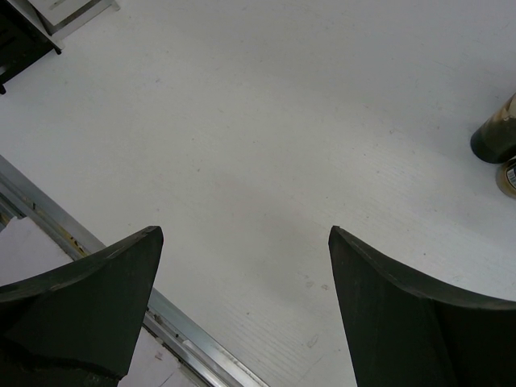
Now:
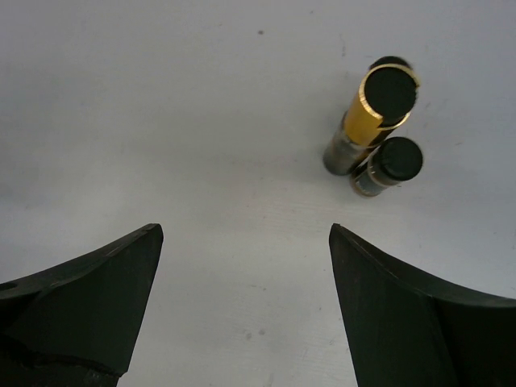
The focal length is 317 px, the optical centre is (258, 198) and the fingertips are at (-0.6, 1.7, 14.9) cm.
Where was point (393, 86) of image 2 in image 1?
out of view
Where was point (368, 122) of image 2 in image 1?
out of view
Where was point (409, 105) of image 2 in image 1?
out of view
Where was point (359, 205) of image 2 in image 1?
[497, 203]
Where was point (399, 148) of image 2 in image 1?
out of view
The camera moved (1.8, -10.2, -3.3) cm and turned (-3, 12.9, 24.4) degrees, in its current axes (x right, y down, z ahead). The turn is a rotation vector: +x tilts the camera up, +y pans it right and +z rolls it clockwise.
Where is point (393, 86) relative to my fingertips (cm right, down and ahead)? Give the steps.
In image 1: out of view, so can't triangulate
Estimated depth ≈ 21.8 cm
Right of the camera ≈ 9.4 cm
Down from the camera ≈ -7.8 cm
From the fingertips = (right, down, depth) - fingertips = (9.4, -7.8, 21.8) - (-0.6, 1.7, 14.9) = (10.0, -9.5, 6.9) cm
Would the fingertips close on that exact spot? no
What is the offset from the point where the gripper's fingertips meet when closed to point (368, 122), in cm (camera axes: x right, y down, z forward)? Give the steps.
In image 1: out of view, so can't triangulate
Estimated depth ≈ 22.9 cm
Right of the camera = (x - centre x) · depth / focal length = (368 - 258) · 22.9 / 317 = 7.9 cm
Down from the camera = (y - centre y) · depth / focal length = (122 - 198) · 22.9 / 317 = -5.5 cm
From the fingertips = (right, down, depth) - fingertips = (7.9, -5.5, 22.9) - (-0.6, 1.7, 14.9) = (8.5, -7.2, 8.0) cm
Would the fingertips close on that exact spot? no
